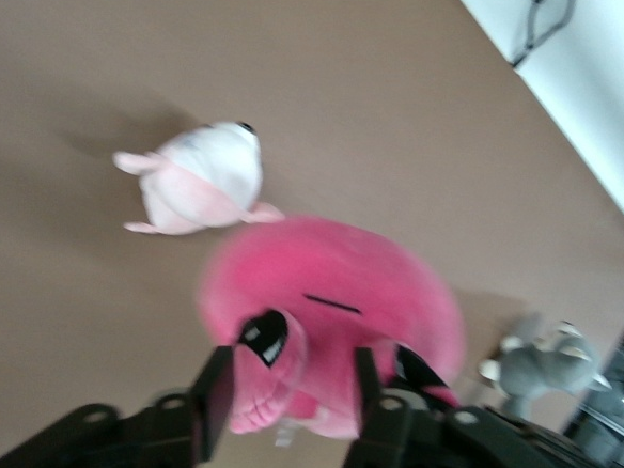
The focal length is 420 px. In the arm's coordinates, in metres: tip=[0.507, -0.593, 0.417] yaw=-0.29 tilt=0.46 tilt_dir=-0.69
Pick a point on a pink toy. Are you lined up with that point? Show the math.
Pink toy: at (301, 290)
Where the gripper would land: (284, 371)
Error right in the picture ≈ 0.024 m
Error up in the picture ≈ 0.017 m
Picture right, in the arm's axes = (cos(yaw), sin(yaw)) = (cos(-0.29), sin(-0.29)) = (0.958, -0.286)
Picture up, in the arm's axes = (-sin(yaw), cos(yaw)) = (0.286, 0.958)
Move = error right × picture right + error up × picture up = 0.024 × (0.958, -0.286) + 0.017 × (0.286, 0.958) = (0.028, 0.009) m
Target = tip + move = (0.507, -0.593) + (0.028, 0.009) = (0.535, -0.584) m
Length of the move = √(0.028² + 0.009²) = 0.029 m
Lined up (within 0.02 m)? 0.029 ≥ 0.02, so no
